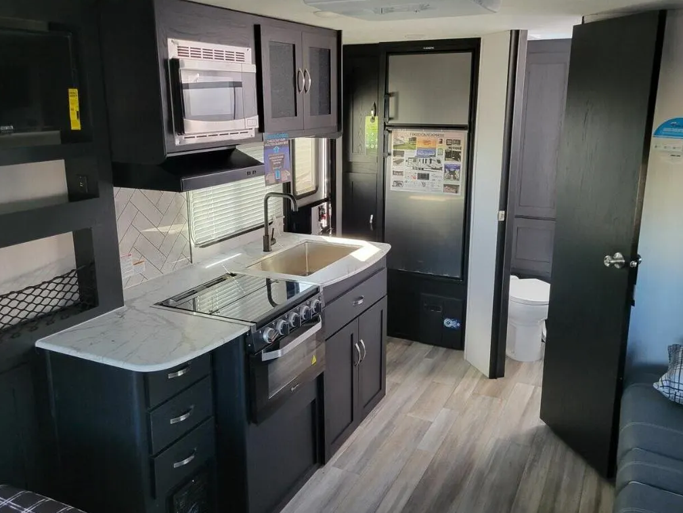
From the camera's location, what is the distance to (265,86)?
2.66 m

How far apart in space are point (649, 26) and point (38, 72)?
2.35m

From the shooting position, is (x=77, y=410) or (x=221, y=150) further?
(x=221, y=150)

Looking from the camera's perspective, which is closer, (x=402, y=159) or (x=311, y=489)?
(x=311, y=489)

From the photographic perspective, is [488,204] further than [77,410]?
Yes

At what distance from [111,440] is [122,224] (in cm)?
90

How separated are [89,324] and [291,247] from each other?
131cm

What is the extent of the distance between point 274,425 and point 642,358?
184 cm

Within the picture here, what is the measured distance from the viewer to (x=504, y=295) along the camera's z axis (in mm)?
3654

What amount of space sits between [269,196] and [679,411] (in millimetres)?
2180

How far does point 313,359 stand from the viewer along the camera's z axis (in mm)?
2614

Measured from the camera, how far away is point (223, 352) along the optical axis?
7.27 ft

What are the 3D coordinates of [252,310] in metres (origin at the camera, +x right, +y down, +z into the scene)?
(-0.36, 0.22, 2.36)

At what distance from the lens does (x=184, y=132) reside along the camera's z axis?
2.18 meters

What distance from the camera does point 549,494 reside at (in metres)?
2.68

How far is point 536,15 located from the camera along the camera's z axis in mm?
2714

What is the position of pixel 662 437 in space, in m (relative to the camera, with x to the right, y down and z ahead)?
(1.22, 0.69, 2.26)

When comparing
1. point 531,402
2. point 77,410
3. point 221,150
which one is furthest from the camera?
point 531,402

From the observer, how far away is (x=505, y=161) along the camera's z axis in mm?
3488

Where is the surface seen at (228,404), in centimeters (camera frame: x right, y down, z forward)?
(-43, 56, 224)

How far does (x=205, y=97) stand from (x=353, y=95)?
6.61 feet

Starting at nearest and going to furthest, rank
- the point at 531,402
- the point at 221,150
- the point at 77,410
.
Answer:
the point at 77,410 → the point at 221,150 → the point at 531,402

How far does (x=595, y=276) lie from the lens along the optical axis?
2.73 metres
